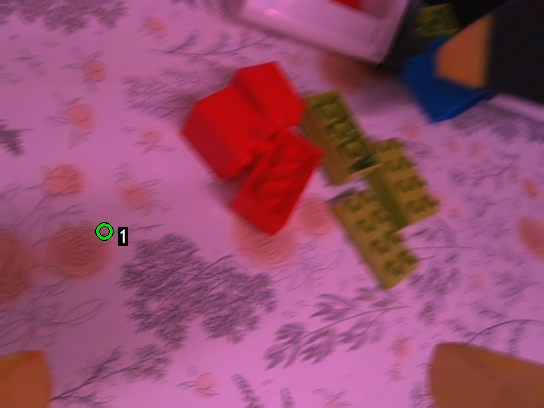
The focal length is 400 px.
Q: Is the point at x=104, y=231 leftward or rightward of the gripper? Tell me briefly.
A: Left, as far as I can tell.
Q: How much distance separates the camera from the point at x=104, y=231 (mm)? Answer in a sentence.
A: It's about 209 mm away.
